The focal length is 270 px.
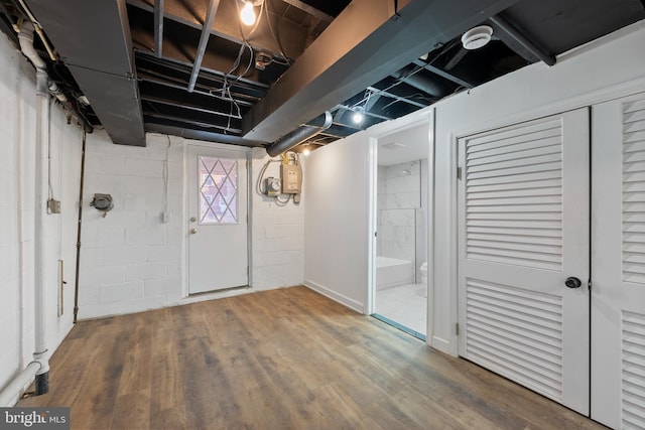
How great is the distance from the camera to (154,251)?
3.28 m

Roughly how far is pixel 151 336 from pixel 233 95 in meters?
2.41

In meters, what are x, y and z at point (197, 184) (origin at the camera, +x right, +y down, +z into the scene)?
(-1.69, -0.41, 3.58)

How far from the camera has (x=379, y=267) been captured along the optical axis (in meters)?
4.04

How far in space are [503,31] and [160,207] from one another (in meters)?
3.64

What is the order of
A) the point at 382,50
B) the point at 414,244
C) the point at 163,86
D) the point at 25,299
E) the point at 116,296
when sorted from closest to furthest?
1. the point at 382,50
2. the point at 25,299
3. the point at 163,86
4. the point at 116,296
5. the point at 414,244

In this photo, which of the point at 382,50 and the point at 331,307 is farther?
the point at 331,307

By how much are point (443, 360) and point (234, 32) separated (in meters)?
2.74

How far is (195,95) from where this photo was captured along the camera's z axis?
2.58m

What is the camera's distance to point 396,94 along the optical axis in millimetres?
2389

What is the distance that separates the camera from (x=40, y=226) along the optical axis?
70.8 inches

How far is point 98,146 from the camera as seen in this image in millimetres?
2982

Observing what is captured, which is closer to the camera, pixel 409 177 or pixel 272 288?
pixel 272 288

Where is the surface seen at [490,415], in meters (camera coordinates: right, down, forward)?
(0.97, 1.16, 1.54)

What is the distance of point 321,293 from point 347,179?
1671 mm

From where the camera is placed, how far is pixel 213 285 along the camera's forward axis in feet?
12.1

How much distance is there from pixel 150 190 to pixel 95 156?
0.63 meters

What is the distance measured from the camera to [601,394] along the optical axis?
1.47m

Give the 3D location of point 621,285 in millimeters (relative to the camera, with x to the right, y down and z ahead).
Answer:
(1595, 377, 1419)

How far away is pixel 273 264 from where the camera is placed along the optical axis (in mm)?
4070

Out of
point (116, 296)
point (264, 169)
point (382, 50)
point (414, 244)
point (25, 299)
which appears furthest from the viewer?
point (414, 244)

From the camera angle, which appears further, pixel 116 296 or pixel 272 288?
pixel 272 288

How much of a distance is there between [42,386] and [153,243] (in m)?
1.74
